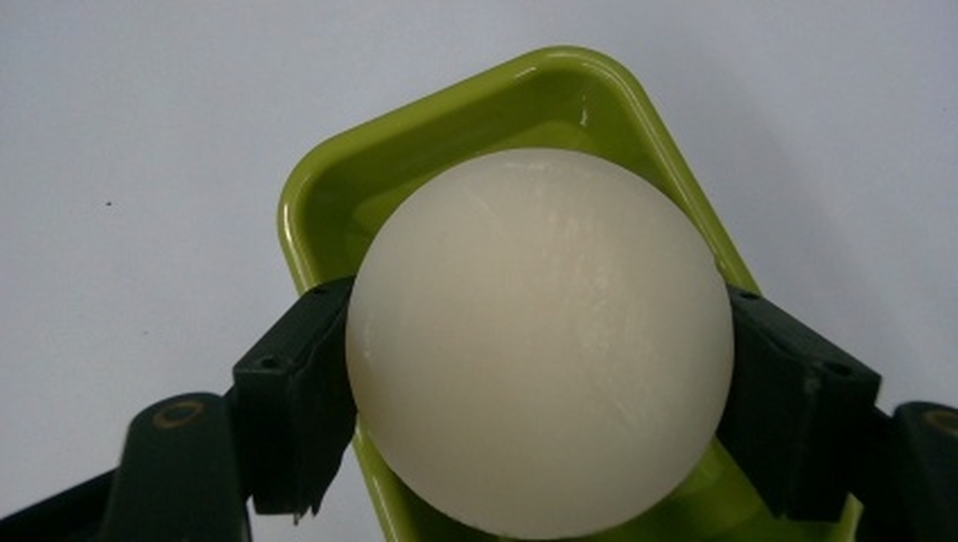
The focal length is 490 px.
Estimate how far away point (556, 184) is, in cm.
7.0
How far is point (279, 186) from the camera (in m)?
0.157
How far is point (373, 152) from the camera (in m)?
0.119
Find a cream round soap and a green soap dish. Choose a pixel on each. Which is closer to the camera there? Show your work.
Cream round soap: at (541, 324), depth ≈ 6.6 cm
Green soap dish: at (561, 100), depth ≈ 12.6 cm
Comparison: 6.6 < 12.6
Answer: cream round soap
